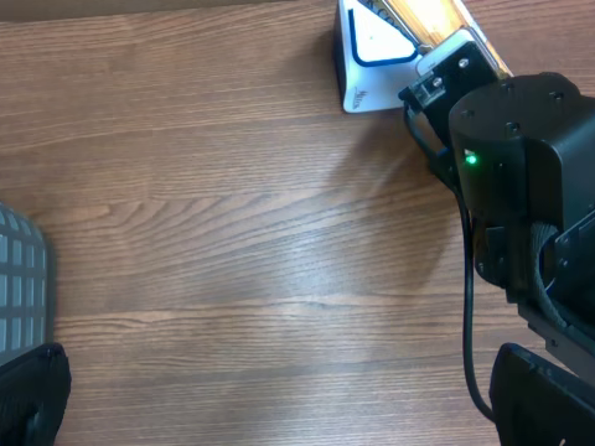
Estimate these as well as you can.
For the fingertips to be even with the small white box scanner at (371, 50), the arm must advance 39.6 cm.
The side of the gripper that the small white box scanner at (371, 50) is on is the right.
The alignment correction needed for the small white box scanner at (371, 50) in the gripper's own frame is 10.3 cm right and 5.1 cm up.
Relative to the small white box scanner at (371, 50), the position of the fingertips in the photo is lower.
